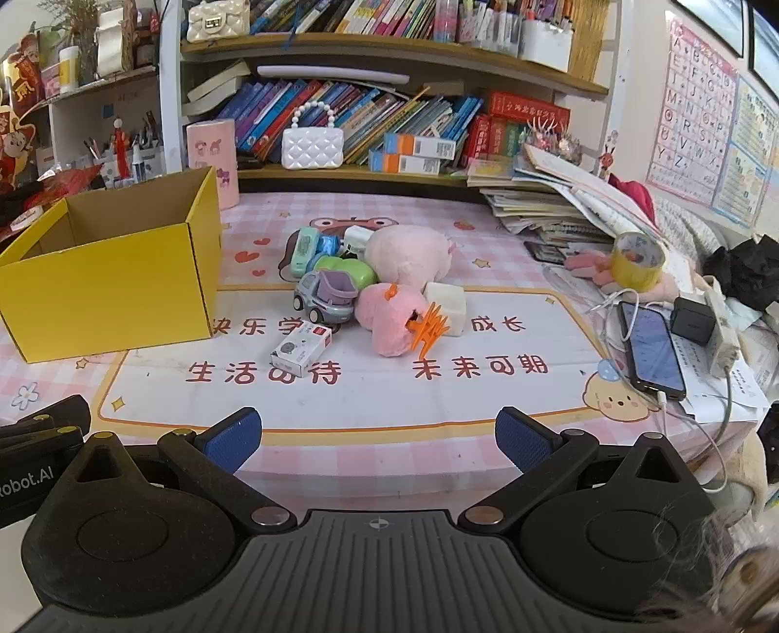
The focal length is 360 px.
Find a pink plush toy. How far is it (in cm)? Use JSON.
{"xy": [412, 255], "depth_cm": 36.0}
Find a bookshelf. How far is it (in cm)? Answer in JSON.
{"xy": [358, 47], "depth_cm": 56.2}
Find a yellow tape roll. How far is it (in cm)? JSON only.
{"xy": [637, 258], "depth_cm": 43.1}
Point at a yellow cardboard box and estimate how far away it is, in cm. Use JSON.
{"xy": [120, 269], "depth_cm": 24.6}
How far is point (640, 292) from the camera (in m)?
0.407
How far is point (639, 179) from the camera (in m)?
0.957
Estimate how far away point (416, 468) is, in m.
0.236
